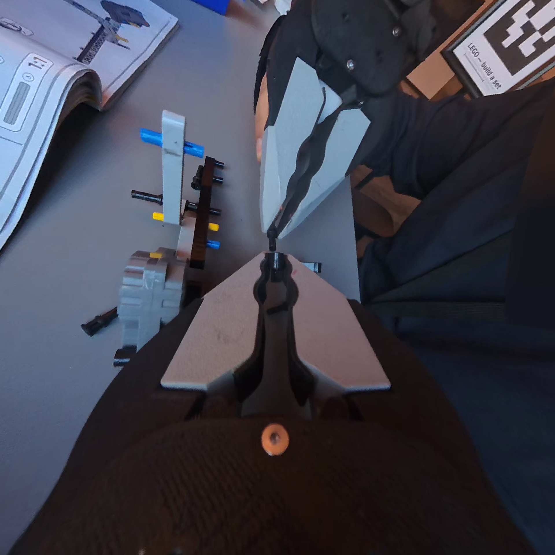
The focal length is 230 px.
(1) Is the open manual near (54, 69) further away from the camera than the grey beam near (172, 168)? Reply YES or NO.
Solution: YES
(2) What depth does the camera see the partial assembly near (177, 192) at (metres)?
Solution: 0.112 metres
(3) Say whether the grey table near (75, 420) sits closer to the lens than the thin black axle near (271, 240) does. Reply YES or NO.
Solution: YES
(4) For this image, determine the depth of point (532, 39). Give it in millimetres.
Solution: 615 millimetres
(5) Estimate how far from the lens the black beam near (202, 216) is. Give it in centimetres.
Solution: 15.3 centimetres
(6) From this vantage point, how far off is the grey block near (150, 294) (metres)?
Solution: 0.093 metres
